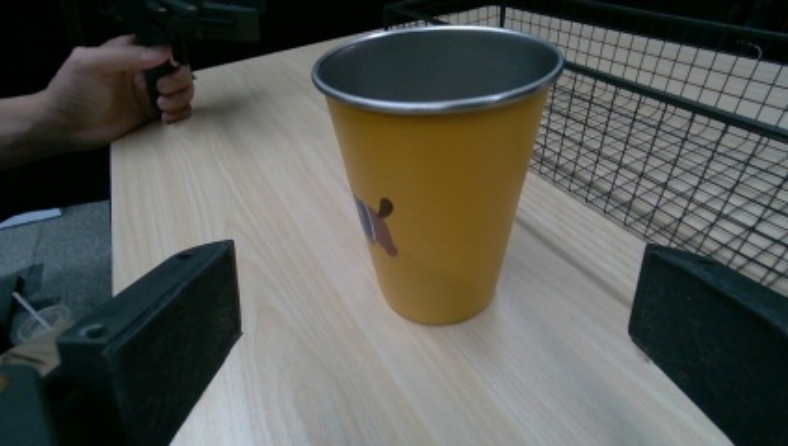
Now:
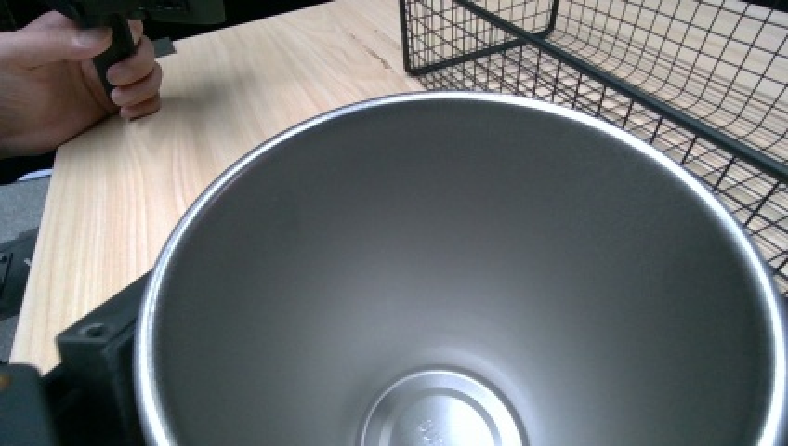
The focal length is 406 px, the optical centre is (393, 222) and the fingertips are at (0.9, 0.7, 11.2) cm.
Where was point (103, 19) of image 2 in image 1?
[173, 35]
